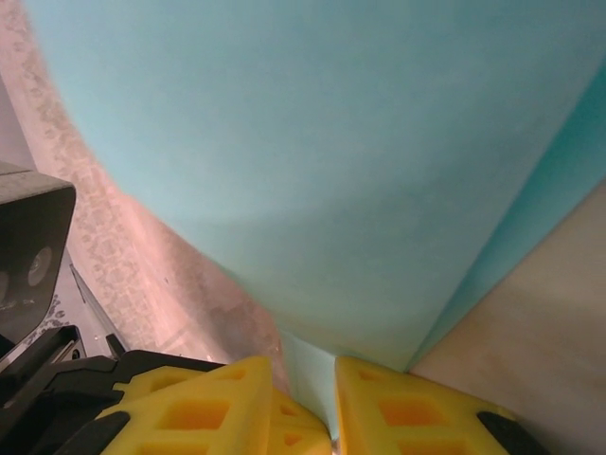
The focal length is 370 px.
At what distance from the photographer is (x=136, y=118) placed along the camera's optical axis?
12.1 centimetres

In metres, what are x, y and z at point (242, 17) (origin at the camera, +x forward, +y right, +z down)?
(0.072, -0.012, -0.042)

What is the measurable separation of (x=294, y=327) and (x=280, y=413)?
0.035 metres

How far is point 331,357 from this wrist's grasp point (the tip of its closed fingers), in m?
0.009

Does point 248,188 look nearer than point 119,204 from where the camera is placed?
Yes

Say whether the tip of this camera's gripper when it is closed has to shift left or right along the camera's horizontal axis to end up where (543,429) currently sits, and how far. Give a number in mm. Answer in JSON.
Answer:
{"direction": "right", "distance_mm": 37}

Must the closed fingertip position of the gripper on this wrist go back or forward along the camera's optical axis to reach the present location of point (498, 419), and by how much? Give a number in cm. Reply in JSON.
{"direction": "back", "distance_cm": 3.3}

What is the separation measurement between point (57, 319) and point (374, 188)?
709 mm

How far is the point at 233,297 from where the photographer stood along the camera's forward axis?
135 mm

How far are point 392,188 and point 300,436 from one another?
0.087 m

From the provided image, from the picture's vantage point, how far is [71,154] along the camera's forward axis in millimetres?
277

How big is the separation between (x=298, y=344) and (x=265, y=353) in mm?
28

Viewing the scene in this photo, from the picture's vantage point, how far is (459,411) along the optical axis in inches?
2.48

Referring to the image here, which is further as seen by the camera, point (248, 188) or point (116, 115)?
point (116, 115)

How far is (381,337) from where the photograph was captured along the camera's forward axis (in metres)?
0.081

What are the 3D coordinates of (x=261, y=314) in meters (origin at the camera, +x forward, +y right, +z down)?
(0.122, -0.014, 0.027)

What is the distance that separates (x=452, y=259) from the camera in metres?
0.061

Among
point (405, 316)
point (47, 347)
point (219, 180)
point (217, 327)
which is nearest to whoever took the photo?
point (405, 316)

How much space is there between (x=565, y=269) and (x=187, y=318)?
6.77 inches

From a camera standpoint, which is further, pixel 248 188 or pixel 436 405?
pixel 248 188

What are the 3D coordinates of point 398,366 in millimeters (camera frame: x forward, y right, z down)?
(82, 21, 30)

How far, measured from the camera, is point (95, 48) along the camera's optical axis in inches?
4.79

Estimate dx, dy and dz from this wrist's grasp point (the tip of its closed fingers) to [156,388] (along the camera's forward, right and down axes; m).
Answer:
(0.018, -0.045, 0.012)

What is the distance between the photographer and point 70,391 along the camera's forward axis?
10.5 cm

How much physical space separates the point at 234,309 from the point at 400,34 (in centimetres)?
11.0

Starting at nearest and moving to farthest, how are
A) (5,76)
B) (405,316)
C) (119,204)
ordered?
(405,316)
(119,204)
(5,76)

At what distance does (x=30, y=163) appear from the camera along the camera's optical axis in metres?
0.511
